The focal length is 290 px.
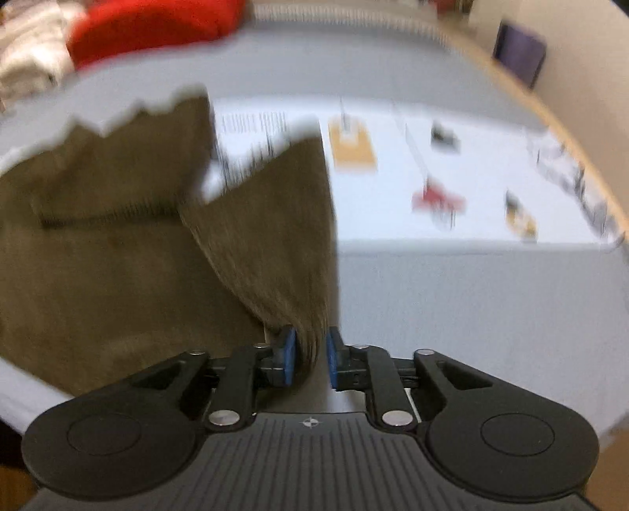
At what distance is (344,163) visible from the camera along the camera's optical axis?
0.364 m

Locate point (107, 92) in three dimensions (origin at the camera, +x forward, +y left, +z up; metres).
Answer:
(0.514, 0.531, 0.447)

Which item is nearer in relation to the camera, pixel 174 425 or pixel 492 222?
pixel 174 425

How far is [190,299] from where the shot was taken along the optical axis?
20.9 centimetres

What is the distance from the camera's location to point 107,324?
19.2 centimetres

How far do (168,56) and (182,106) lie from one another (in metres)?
0.585

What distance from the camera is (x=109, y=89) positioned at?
525 millimetres

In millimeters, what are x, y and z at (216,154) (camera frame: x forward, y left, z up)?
(365, 132, 153)

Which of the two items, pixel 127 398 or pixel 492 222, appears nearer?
pixel 127 398

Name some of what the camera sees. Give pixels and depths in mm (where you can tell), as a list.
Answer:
- red folded garment [153, 27]
- pant leg [282, 236]
- white printed sheet [451, 177]: 367 mm
- pants [98, 243]

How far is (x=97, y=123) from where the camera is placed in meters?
0.432

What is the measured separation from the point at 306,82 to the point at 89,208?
1.504 ft

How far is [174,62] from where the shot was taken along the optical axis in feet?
1.948

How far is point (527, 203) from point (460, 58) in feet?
2.657

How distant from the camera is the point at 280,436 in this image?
0.053 metres

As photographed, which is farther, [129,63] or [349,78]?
[129,63]

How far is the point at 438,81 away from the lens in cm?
58.0

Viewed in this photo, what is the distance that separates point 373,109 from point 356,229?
0.286 meters
